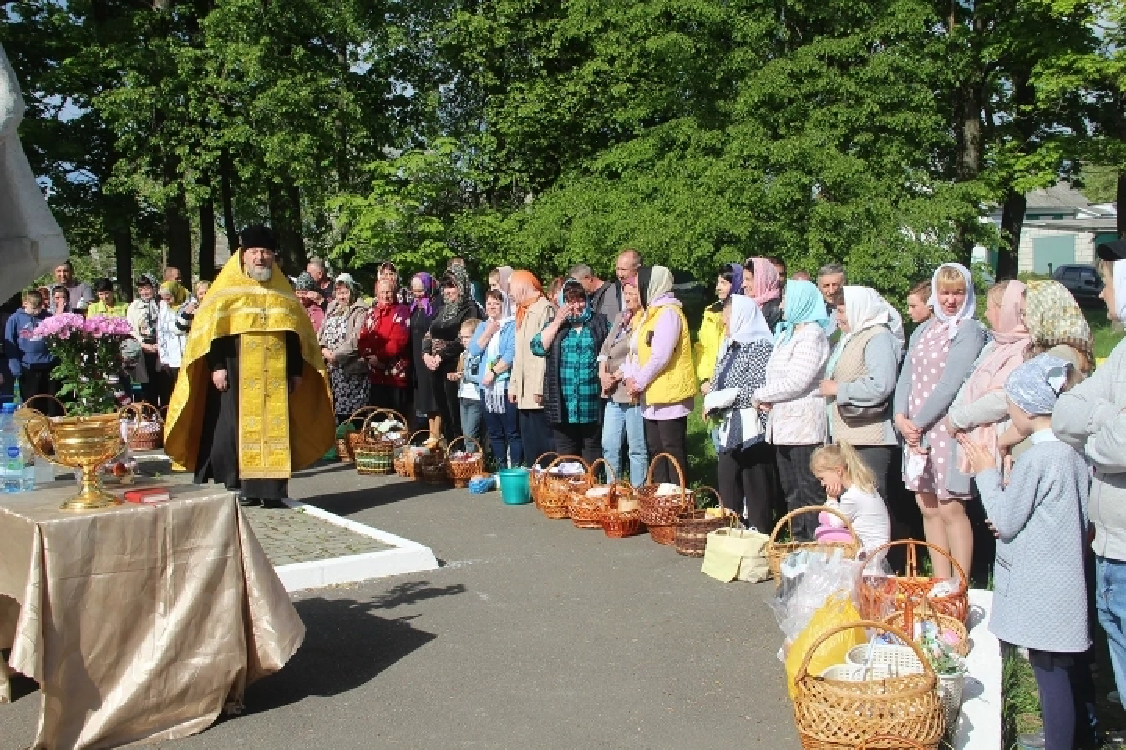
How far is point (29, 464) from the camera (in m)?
5.66
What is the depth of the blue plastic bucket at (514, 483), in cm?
996.1
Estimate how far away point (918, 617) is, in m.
5.23
